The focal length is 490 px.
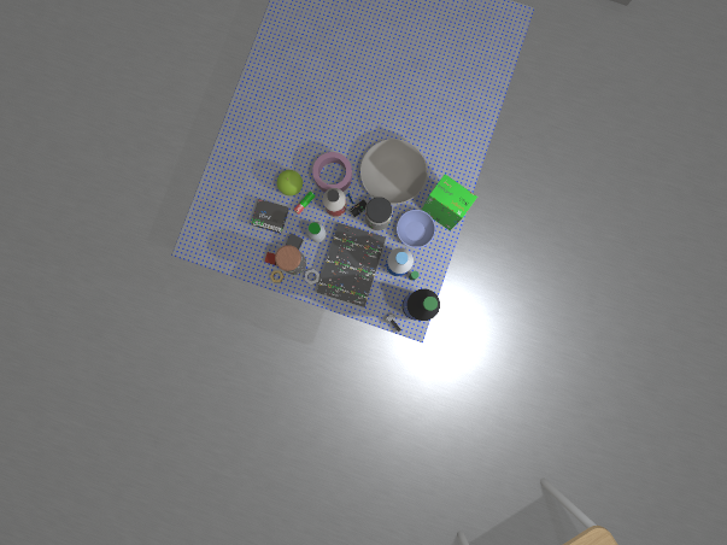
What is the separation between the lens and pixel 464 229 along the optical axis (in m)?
1.98

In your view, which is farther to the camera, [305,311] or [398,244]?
[305,311]

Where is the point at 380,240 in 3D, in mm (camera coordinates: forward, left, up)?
(1326, -46, 87)

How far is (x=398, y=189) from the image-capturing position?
136.4 centimetres

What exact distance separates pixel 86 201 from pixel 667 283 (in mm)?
2378

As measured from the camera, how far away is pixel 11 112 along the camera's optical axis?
2.03 metres

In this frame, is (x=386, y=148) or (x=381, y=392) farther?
(x=381, y=392)

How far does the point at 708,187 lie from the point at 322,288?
1713 mm

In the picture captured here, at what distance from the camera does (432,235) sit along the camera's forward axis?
1328 millimetres

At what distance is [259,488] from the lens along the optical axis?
6.213 ft

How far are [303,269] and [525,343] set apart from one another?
3.456ft

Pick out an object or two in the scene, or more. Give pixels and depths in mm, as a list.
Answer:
- book (351, 264): 1321 mm
- box (269, 216): 1334 mm
- bowl (393, 170): 1369 mm

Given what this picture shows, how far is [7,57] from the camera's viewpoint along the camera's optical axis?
2.05 meters

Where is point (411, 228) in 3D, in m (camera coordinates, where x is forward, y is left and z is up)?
(1.355, -0.134, 0.123)

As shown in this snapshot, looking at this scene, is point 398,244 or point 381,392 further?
point 381,392

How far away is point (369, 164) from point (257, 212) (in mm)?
337

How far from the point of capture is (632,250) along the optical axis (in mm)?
1972

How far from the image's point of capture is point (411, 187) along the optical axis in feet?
4.45
